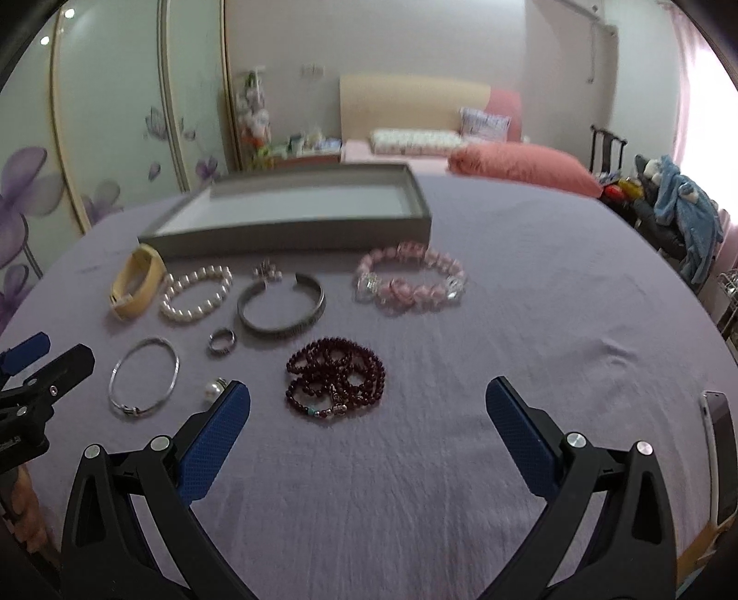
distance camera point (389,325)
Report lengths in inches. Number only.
7.6
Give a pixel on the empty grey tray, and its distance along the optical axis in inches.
(286,234), 9.7 inches
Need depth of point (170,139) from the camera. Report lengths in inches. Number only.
43.3
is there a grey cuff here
Yes
